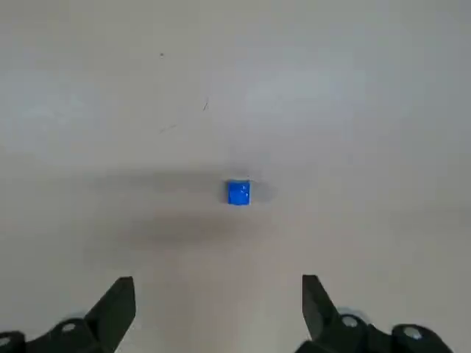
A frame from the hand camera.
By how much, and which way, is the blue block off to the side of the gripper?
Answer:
right: 1.0 centimetres
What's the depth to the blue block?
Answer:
approximately 41.6 centimetres
